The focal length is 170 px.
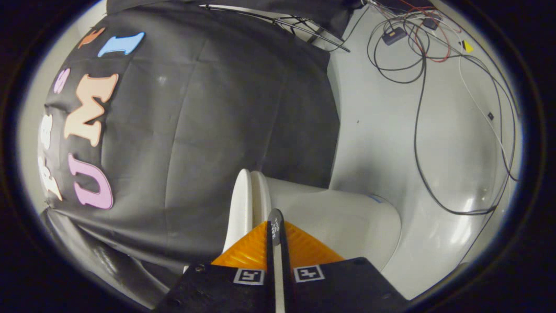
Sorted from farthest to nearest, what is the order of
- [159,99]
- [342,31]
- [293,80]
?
1. [342,31]
2. [293,80]
3. [159,99]

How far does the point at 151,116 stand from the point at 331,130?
0.714m

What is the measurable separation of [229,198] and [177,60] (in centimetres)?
60.8

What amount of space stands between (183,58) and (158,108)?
0.732 feet

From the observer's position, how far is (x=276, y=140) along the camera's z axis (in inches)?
23.41

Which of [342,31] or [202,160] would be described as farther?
[342,31]

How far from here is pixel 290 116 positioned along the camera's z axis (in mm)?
606

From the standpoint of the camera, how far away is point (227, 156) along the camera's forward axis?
0.542 metres

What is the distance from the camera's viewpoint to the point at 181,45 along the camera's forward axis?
405 mm

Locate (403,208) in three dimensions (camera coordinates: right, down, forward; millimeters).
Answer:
(354, 175, 358)

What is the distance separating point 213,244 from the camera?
59.2cm

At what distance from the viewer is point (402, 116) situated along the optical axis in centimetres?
41.1

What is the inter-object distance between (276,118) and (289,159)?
17.9 centimetres

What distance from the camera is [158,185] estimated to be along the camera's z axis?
1.632 feet

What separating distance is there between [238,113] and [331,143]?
40.4 centimetres

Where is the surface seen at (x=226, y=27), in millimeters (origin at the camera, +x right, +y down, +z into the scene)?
(-204, -575, 441)

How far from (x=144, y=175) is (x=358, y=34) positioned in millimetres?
1290

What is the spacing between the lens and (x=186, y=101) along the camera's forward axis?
1.541 feet

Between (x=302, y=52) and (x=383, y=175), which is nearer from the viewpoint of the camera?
(x=383, y=175)

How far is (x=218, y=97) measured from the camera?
1.624 feet

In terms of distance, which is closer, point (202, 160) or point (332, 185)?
point (202, 160)

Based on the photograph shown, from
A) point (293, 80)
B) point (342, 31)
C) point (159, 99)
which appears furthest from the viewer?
point (342, 31)

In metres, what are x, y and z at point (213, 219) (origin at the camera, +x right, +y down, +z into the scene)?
(-0.246, 0.279, 0.575)
